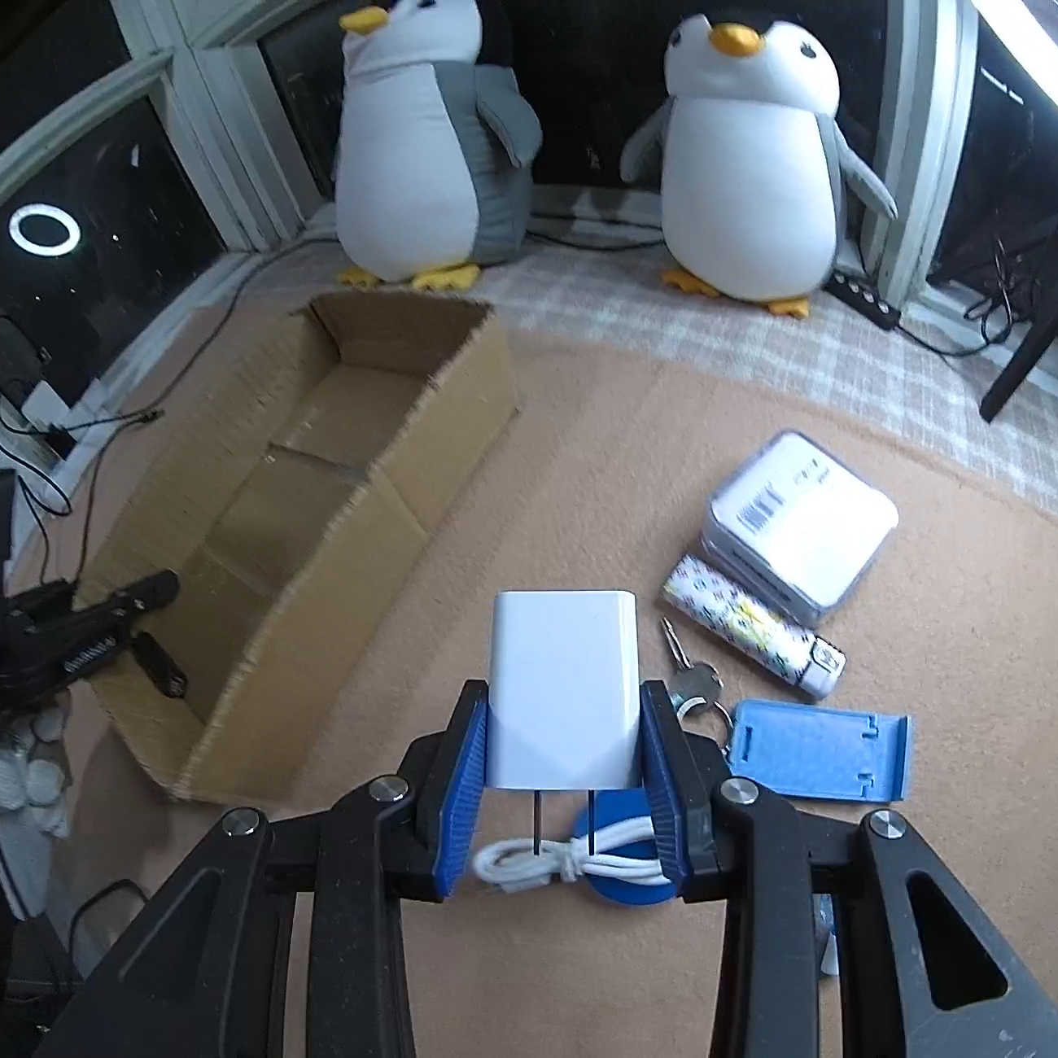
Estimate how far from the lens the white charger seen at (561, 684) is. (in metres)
I'd say 0.107 metres.
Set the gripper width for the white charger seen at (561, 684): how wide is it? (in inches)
Around 1.3 inches, I'd say.
